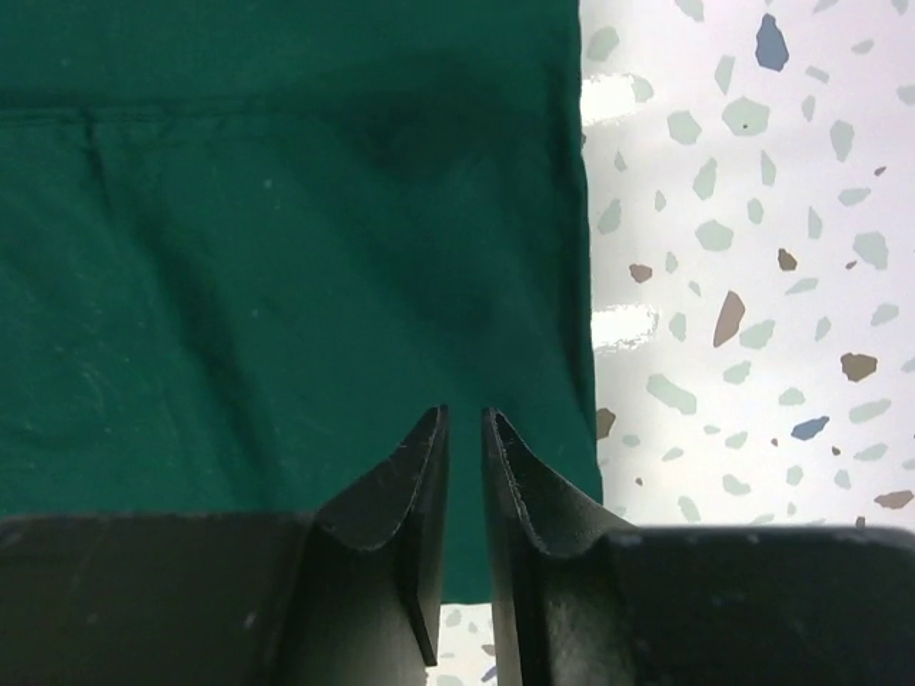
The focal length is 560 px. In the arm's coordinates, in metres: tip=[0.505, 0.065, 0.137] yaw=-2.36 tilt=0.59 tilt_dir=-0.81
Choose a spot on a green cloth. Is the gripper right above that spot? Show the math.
Green cloth: at (293, 222)
Going straight down, the gripper lands at: (462, 319)
Offset right in the picture ≈ -0.074 m
Offset up in the picture ≈ 0.045 m
Picture right, in the arm's axes = (cos(yaw), sin(yaw)) = (cos(-2.36), sin(-2.36)) = (-0.710, -0.704)
Picture up, in the arm's axes = (-sin(yaw), cos(yaw)) = (0.704, -0.710)
Move = offset right × picture right + offset up × picture up = -0.074 × (-0.710, -0.704) + 0.045 × (0.704, -0.710) = (0.084, 0.020) m
Target = tip + move = (0.505, 0.065) + (0.084, 0.020) = (0.589, 0.085) m
Distance to move = √(0.084² + 0.020²) = 0.086 m
Lined up (within 0.02 m)? 0.086 ≥ 0.02, so no
